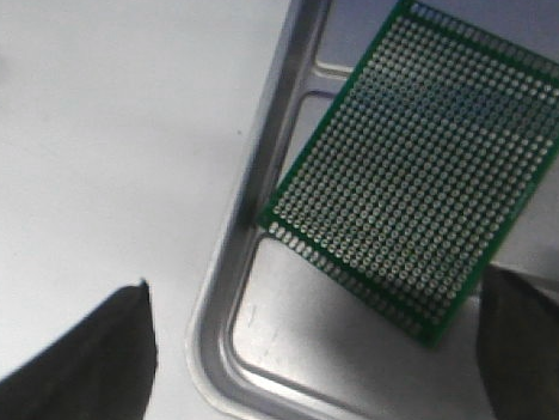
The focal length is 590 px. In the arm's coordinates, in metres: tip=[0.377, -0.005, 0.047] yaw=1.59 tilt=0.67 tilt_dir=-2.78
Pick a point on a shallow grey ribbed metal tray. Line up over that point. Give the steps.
Shallow grey ribbed metal tray: pixel (290, 354)
Spot straight below the gripper: (364, 322)
Error right in the picture ≈ -0.021 m
Error up in the picture ≈ -0.009 m
Picture right, in the arm's axes = (cos(yaw), sin(yaw)) = (cos(1.59), sin(1.59)) = (-0.019, 1.000)
Picture up, in the arm's axes = (-sin(yaw), cos(yaw)) = (-1.000, -0.019)
Move = error right × picture right + error up × picture up = -0.021 × (-0.019, 1.000) + (-0.009) × (-1.000, -0.019) = (0.009, -0.021) m
New position = tip + move = (0.377, -0.005) + (0.009, -0.021) = (0.386, -0.026) m
Distance to move = √(0.009² + (-0.021)²) = 0.023 m
Lined up already (within 0.02 m)? 0.023 ≥ 0.02, so no
